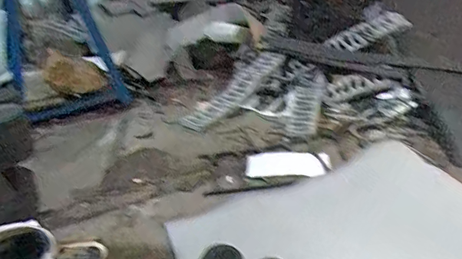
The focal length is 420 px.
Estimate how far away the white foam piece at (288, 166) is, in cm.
124.6
